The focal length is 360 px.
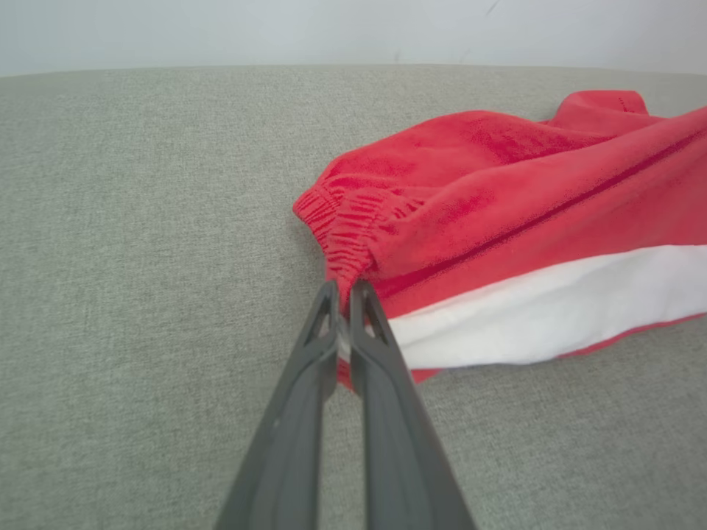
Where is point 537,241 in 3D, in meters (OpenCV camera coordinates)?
(0.074, -0.009, 0.148)

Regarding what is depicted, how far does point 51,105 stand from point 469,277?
28.8 centimetres

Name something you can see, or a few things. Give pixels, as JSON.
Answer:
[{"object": "gathered red cloth", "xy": [345, 283]}]

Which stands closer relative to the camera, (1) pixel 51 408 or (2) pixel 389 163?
(1) pixel 51 408

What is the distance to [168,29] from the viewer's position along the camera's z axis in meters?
0.38

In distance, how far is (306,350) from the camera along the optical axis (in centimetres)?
7.8

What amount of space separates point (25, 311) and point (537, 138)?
27.6 centimetres

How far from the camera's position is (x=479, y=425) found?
0.476 ft

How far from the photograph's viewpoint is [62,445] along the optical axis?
12.1 centimetres

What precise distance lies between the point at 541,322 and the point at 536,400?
0.03 metres

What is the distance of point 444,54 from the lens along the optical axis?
50.1 centimetres

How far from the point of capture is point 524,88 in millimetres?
319

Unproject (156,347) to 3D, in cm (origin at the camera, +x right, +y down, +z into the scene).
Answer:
(-7.9, 3.3, 14.2)

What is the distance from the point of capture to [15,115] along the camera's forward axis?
0.715 feet

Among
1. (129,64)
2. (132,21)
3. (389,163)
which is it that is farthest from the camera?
(129,64)

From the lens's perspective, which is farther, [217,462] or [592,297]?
[592,297]

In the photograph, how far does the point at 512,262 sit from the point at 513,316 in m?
0.02

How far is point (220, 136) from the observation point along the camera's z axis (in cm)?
21.8
